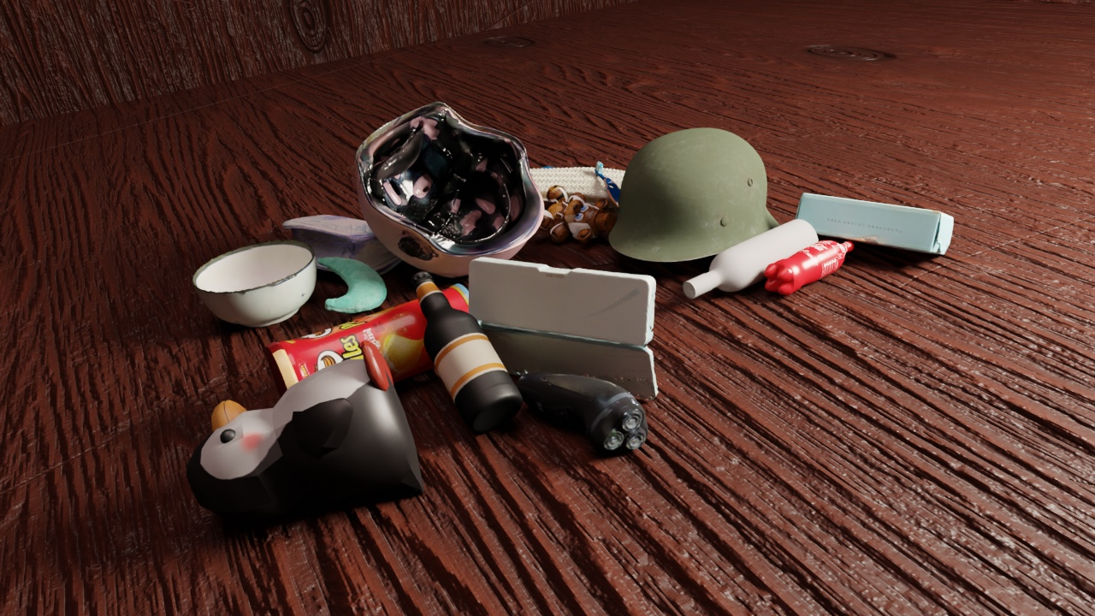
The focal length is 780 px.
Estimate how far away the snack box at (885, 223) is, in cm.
99.2
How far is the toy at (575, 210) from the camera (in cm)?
112.9
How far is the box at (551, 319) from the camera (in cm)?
77.9
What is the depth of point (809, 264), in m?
0.927
